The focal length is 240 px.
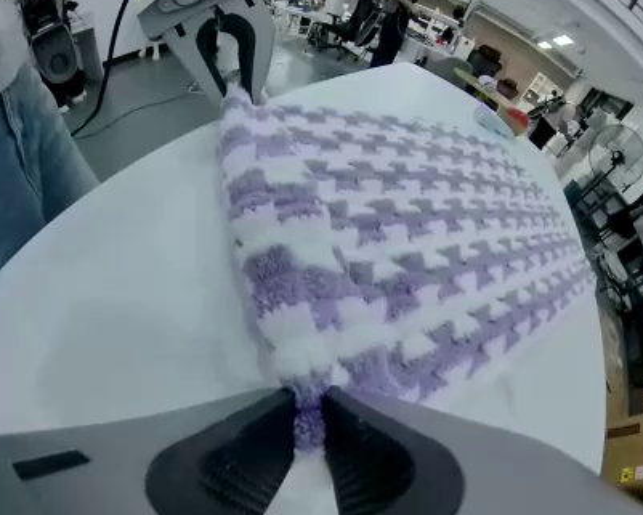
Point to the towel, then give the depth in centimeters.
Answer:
(260, 238), 14.1 centimeters

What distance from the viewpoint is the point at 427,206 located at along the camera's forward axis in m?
0.23

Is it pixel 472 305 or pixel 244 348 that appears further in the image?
pixel 472 305

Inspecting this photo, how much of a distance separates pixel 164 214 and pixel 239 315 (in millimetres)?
101

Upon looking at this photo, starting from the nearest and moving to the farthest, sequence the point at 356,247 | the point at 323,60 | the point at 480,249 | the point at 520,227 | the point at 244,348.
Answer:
the point at 244,348
the point at 356,247
the point at 480,249
the point at 520,227
the point at 323,60

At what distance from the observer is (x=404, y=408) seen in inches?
3.22

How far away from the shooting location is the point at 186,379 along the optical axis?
117 mm

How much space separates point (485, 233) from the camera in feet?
0.77

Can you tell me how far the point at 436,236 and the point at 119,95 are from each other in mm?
3328

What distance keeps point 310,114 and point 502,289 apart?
0.28 m

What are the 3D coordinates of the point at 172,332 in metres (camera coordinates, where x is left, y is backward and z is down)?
(0.090, -0.128, 0.045)

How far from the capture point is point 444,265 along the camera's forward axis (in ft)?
0.62

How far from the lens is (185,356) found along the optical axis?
123mm

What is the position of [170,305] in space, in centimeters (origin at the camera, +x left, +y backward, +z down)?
(9.5, -13.5, 3.0)

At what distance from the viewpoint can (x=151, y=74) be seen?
219.7cm

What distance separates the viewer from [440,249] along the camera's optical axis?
19.7cm

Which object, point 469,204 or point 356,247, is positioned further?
point 469,204

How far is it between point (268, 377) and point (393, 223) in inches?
5.89
